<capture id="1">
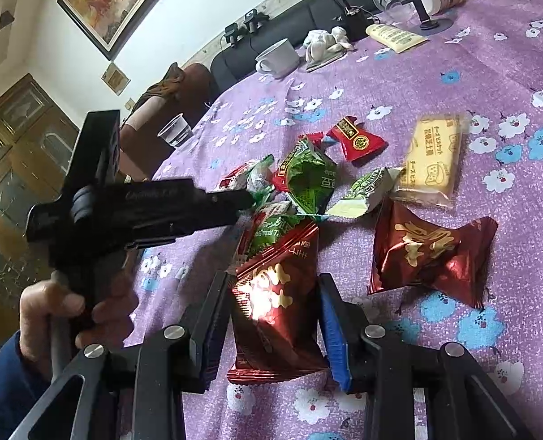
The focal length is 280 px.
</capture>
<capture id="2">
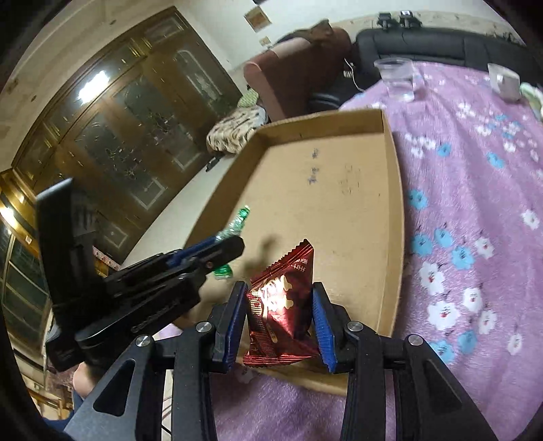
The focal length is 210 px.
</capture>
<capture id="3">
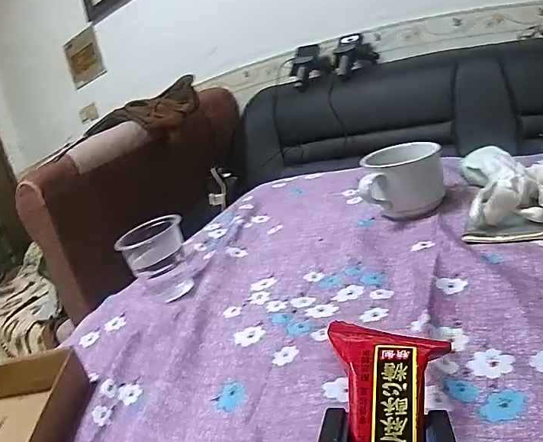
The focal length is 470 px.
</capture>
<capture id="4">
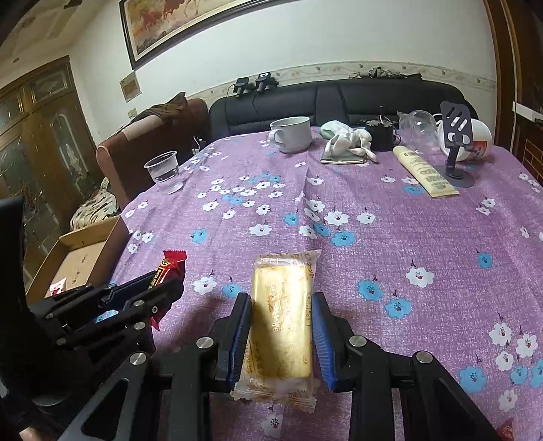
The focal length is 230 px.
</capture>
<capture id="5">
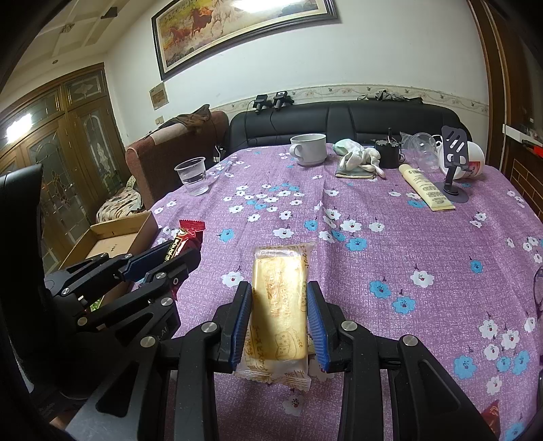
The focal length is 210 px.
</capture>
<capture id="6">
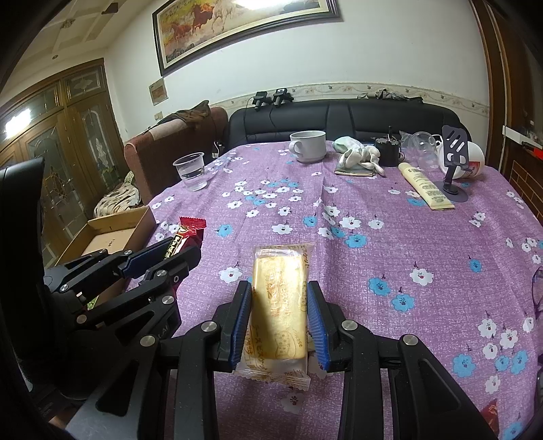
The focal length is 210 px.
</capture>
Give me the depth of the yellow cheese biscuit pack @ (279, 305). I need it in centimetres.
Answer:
11.7 cm.
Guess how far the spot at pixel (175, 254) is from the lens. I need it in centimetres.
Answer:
14.1 cm.
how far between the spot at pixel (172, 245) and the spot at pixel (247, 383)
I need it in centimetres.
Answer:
12.7 cm.
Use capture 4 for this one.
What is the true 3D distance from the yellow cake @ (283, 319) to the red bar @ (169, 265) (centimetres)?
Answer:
11.0 cm.
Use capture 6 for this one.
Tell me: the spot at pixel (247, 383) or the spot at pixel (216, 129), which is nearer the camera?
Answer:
The spot at pixel (247, 383).
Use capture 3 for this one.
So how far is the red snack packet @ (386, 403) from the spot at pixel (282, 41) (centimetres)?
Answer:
188.0 cm.
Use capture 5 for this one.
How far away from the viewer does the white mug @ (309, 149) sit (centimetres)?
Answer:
44.3 cm.
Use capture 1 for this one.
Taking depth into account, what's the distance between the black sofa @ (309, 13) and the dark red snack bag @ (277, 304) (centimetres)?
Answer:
157.8 cm.
